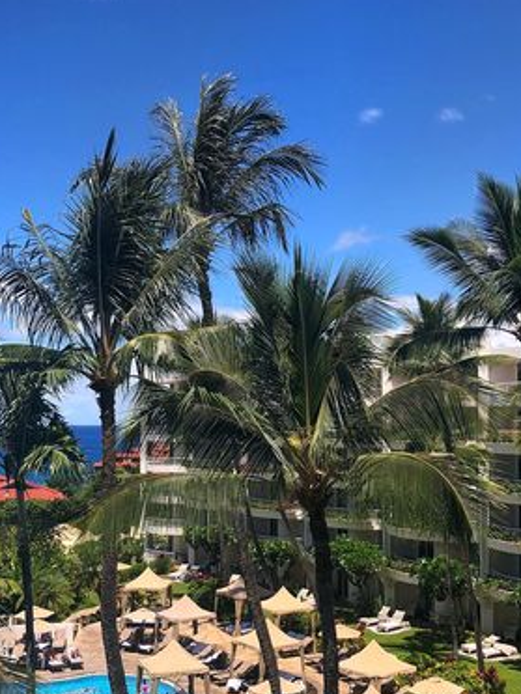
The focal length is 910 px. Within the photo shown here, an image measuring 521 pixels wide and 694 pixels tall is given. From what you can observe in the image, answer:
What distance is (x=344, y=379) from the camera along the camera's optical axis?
1283 centimetres

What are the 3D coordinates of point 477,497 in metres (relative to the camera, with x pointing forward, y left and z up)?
(11.38, -2.73, -1.89)

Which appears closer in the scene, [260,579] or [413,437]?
[413,437]

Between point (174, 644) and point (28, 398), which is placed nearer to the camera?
point (28, 398)

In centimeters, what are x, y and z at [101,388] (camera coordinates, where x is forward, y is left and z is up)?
(1421, 249, -66)

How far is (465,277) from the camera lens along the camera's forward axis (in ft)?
64.3

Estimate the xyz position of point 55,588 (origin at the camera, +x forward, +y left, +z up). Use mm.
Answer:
(46249, 10604, -12480)

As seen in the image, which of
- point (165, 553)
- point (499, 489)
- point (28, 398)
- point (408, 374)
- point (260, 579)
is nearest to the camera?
point (499, 489)

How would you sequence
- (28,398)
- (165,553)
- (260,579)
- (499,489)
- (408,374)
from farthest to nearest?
(165,553) > (260,579) > (408,374) > (28,398) > (499,489)

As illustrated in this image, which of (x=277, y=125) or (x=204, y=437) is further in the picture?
(x=277, y=125)

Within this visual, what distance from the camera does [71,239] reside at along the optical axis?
47.7 feet

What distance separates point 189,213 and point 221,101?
3.35 m

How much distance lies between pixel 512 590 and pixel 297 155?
973 inches

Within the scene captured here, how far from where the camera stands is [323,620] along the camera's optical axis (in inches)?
474

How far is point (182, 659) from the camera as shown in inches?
1210

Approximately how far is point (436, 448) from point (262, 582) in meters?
37.6

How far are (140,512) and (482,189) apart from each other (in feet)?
39.7

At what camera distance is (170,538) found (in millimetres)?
62758

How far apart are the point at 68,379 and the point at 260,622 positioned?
6.52 metres

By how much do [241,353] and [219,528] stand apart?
2.67 metres

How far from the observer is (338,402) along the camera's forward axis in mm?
12657

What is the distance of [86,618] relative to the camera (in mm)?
46326

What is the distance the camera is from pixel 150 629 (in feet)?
143
